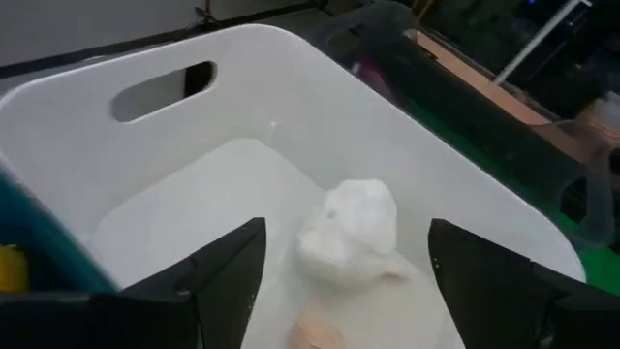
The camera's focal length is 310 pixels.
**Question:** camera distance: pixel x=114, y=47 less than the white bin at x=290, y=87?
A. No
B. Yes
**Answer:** A. No

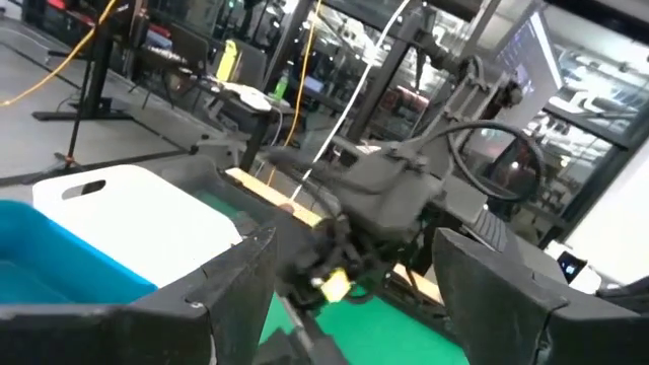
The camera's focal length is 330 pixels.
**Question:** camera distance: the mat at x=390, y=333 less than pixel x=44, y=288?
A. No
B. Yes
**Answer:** A. No

